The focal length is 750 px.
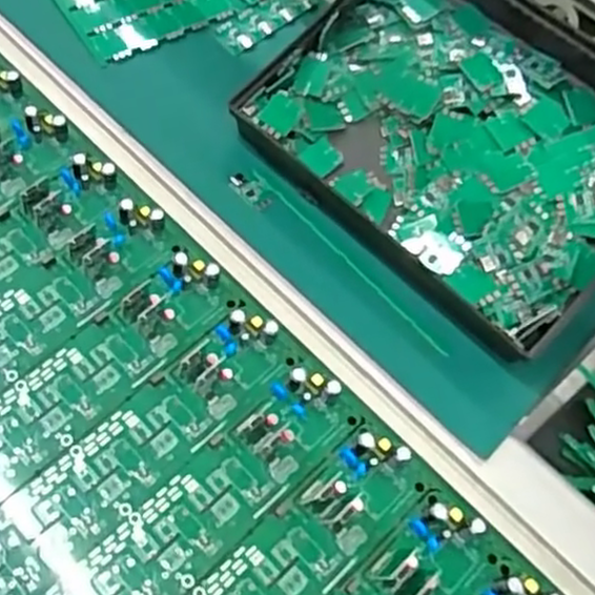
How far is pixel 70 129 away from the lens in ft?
1.552

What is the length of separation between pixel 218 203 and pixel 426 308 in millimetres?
142

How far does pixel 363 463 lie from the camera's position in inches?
16.21

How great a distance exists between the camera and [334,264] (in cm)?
46.3

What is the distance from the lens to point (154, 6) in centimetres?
52.7

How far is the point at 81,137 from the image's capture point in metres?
0.473

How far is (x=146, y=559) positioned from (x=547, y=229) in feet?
0.944

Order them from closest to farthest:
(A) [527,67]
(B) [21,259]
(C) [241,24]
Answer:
(B) [21,259] < (A) [527,67] < (C) [241,24]

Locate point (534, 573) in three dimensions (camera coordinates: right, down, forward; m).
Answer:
(0.115, 0.139, 0.403)

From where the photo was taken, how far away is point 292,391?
0.423 metres

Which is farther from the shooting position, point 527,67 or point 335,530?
point 527,67

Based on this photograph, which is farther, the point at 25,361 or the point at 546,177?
the point at 546,177

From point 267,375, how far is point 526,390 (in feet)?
0.468

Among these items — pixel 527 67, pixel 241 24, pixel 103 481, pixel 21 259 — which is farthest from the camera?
pixel 241 24

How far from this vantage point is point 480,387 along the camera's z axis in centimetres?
44.2

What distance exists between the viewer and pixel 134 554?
1.216 feet

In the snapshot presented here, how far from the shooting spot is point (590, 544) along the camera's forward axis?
418 millimetres

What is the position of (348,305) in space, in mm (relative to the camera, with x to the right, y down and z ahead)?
(27, 4, 459)

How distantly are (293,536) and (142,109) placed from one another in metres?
0.288

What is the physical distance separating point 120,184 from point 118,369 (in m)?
0.125

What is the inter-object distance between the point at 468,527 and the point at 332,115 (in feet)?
0.845

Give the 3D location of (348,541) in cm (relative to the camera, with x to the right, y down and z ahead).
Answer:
(2.3, 12.6, 39.6)
